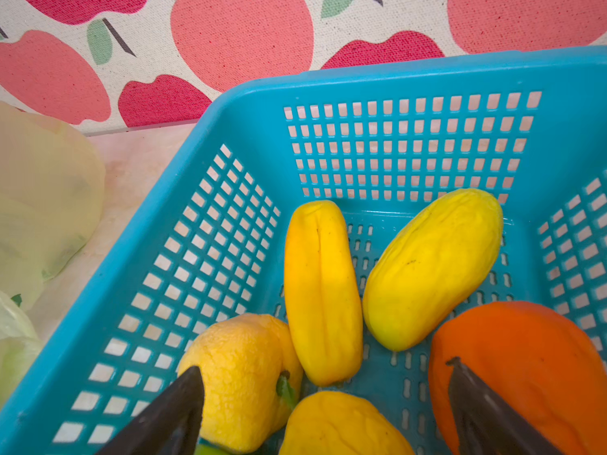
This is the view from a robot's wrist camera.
Operator: find the forward offset of the fruit near <433, 266> from the fingertips along the gripper's axis
Give it in cm. Digits only.
Robot: 6.2
Operator: How should I move — left/right, up/down — so the gripper aims at the fruit near <433, 266>? Give it in cm.
Robot: right: 6.1 / up: 0.1
